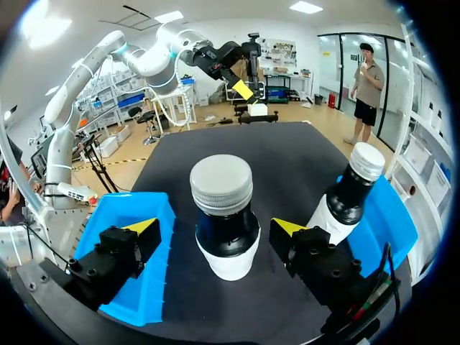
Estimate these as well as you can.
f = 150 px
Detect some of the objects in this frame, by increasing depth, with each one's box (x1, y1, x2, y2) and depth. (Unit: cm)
- black and white bottle: [190, 155, 261, 281], 10.3 cm
- black office chair: [128, 107, 160, 145], 219.6 cm
- white storage bin: [99, 137, 119, 158], 220.3 cm
- white box: [248, 104, 268, 116], 233.0 cm
- white box: [116, 125, 131, 143], 264.3 cm
- red fire extinguisher: [328, 93, 336, 109], 301.1 cm
- white pegboard: [258, 37, 297, 69], 313.8 cm
- white shelving rack: [77, 70, 144, 133], 319.3 cm
- blue plastic bin: [118, 93, 144, 108], 333.5 cm
- white box: [198, 98, 208, 106], 377.7 cm

